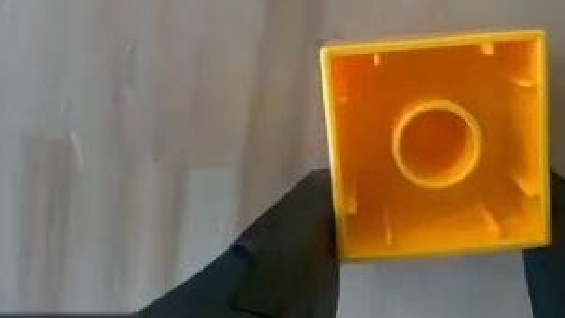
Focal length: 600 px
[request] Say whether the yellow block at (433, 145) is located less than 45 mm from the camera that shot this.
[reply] No.
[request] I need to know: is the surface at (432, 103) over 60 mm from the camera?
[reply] Yes.
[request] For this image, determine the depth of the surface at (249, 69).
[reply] 112 mm.
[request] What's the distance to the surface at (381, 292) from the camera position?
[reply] 119 mm.
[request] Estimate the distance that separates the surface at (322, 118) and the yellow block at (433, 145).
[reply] 31 mm.
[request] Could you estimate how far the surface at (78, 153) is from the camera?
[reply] 120 mm.
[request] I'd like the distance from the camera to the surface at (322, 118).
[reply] 113 mm.
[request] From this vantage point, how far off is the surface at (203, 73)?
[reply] 113 mm.
